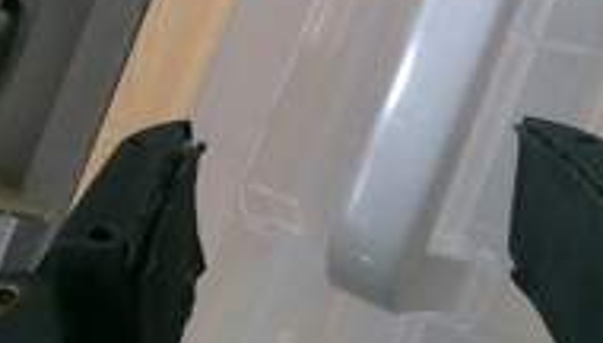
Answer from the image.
In this picture, how far from the camera is the point at 42,185? Round it. Answer in a sentence.

The point at 42,185 has a depth from the camera of 160cm.

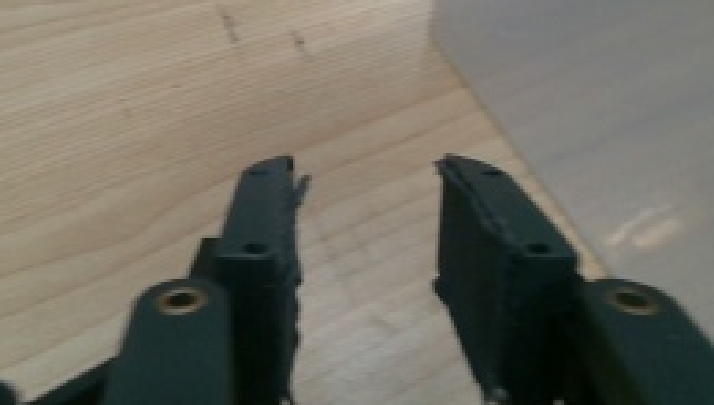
In this picture, how far from the camera is the point at 261,296? Round it. Answer in a sentence.

The point at 261,296 has a depth from the camera of 8cm.

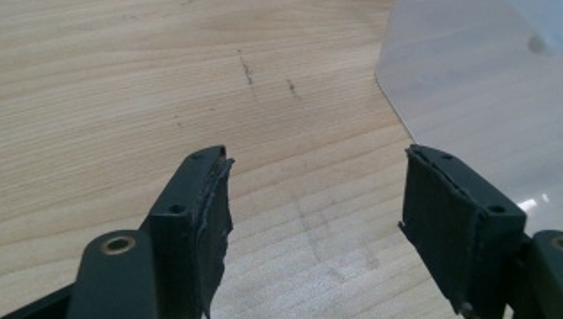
In this picture, how far from the camera is the point at 503,36? Round it. Answer in a sentence.

The point at 503,36 has a depth from the camera of 13cm.

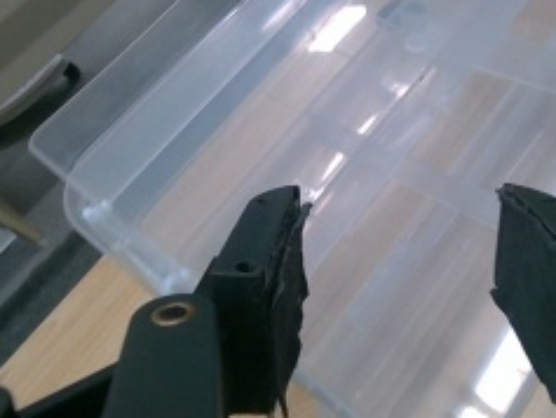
In this picture, how far from the camera is the point at 1,240? Round it. Answer in a sentence.

The point at 1,240 has a depth from the camera of 140cm.

